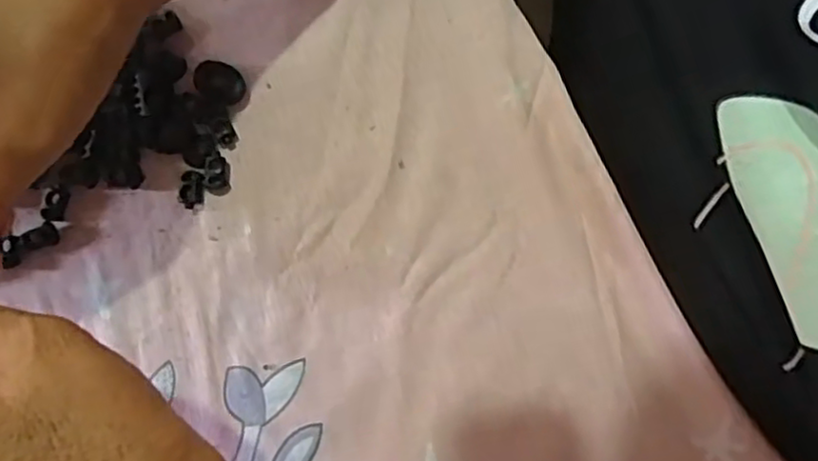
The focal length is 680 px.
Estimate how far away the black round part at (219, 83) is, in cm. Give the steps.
Edges: (194, 71), (247, 93)
Actual span ≈ 2.5 cm
Span in pixels = sqrt((247 - 194)^2 + (93 - 71)^2) = 57 px
Distance = focal length * actual span / span in pixels = 680 * 2.5 / 57 = 29.8 cm
